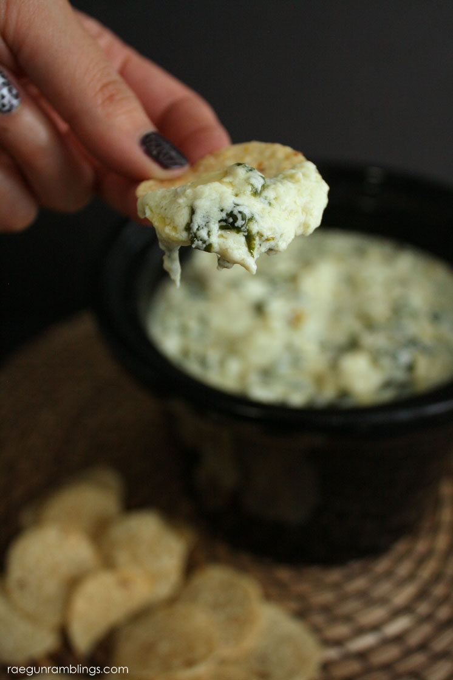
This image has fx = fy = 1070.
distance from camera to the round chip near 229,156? 29.1 cm.
